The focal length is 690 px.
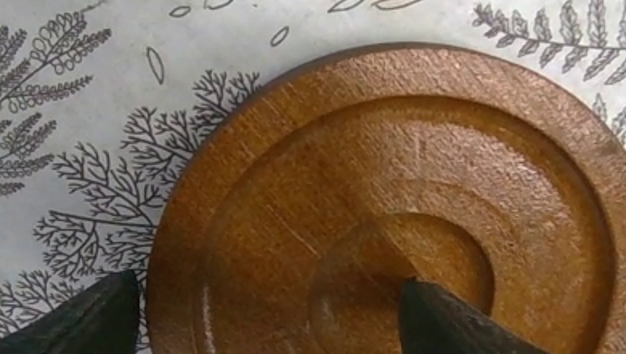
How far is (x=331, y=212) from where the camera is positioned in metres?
0.14

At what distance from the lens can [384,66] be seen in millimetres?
133

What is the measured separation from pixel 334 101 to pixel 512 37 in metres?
0.04

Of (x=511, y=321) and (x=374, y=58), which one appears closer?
(x=374, y=58)

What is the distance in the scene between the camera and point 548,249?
149 mm

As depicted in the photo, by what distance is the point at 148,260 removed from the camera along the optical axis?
0.495ft

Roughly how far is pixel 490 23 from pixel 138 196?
0.08 m

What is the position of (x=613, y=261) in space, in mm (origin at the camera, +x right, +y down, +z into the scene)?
(64, 18, 149)

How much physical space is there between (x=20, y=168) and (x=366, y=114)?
0.241ft

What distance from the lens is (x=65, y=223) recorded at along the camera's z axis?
0.15m

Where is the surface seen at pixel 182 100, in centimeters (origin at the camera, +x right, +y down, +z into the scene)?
(-2.7, -1.6, 14.2)

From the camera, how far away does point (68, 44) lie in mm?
137

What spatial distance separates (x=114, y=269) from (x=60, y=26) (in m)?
0.05

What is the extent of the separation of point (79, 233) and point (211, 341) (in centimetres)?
3.7

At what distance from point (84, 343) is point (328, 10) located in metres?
0.08

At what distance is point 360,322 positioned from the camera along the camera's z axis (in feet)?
0.50

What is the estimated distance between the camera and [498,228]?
0.15 m

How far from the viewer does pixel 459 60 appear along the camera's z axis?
134mm

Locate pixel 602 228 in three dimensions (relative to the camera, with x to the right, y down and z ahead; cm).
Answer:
(6.1, 1.1, 14.7)
